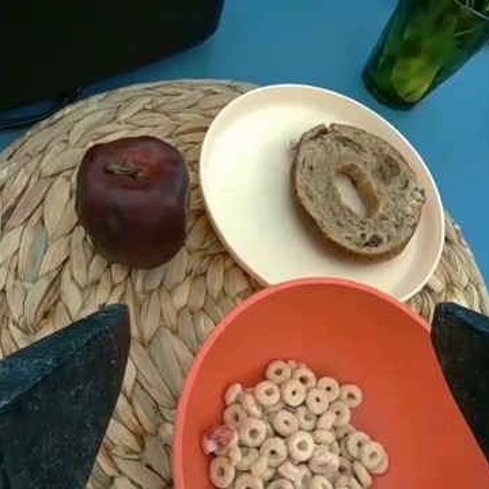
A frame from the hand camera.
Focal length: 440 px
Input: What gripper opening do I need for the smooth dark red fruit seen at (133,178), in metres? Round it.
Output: roughly 0.05 metres
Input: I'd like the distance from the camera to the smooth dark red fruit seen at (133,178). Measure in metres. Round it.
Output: roughly 0.21 metres
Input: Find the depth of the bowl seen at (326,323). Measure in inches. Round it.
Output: roughly 9 inches
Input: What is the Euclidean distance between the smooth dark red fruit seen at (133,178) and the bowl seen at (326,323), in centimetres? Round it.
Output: roughly 12 centimetres
